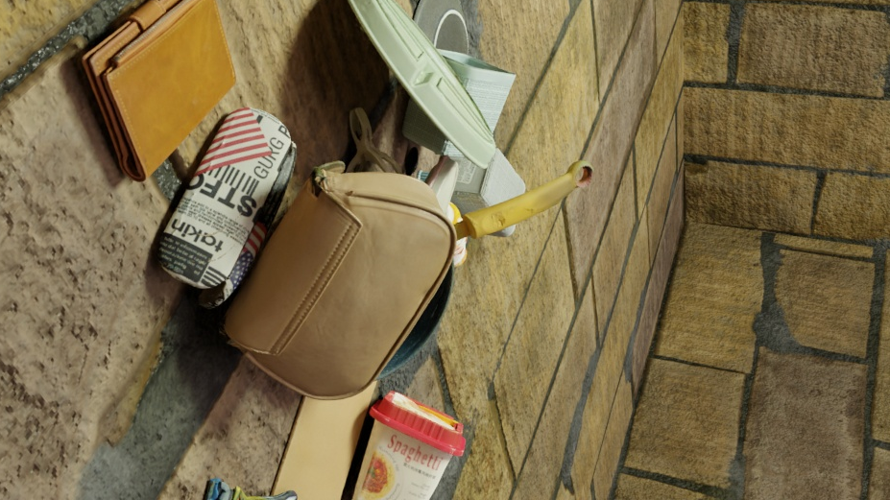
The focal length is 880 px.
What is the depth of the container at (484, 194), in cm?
118.8
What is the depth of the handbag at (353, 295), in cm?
74.4
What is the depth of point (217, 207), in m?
0.699
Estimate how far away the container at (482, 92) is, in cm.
104.4
